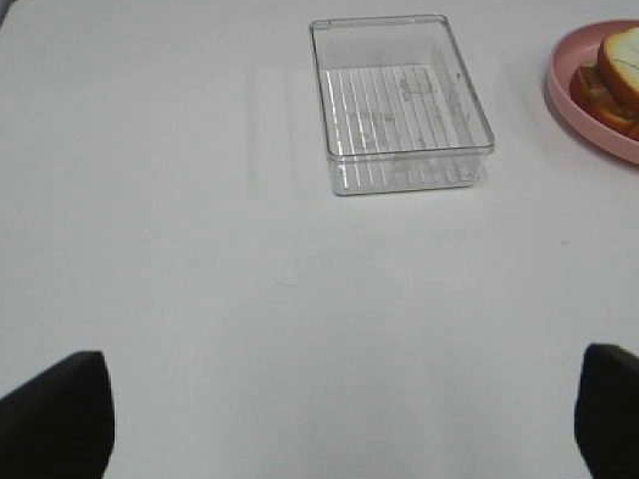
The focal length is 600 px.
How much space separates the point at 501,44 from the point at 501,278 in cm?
30.6

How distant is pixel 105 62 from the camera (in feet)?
1.992

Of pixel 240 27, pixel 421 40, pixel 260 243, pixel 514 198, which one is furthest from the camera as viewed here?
pixel 240 27

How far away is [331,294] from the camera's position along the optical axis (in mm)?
435

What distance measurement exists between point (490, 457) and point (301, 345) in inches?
5.41

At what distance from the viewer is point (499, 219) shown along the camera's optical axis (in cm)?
48.0

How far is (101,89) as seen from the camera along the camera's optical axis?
581mm

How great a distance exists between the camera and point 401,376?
0.394 metres

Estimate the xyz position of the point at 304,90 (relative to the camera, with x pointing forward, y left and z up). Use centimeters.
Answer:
(58.2, 1.5, 14.4)

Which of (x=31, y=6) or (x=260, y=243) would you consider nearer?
(x=260, y=243)

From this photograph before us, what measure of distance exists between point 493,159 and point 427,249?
0.401 feet

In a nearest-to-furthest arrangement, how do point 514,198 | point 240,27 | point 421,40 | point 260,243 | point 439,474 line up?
1. point 439,474
2. point 260,243
3. point 514,198
4. point 421,40
5. point 240,27

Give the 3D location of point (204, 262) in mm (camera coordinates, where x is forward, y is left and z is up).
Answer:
(452, 86, -17)

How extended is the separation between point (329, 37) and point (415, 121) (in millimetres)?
122

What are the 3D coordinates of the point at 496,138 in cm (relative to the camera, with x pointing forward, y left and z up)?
(54.1, -16.1, 9.2)

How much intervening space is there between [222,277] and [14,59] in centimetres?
34.8

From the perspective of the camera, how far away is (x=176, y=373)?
0.396m

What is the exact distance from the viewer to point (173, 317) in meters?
0.423

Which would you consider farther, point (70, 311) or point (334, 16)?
point (334, 16)

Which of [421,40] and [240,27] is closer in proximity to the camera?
[421,40]

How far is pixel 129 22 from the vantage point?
65.2 centimetres

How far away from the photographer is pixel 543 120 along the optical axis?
556 millimetres

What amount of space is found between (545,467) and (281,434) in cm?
15.9
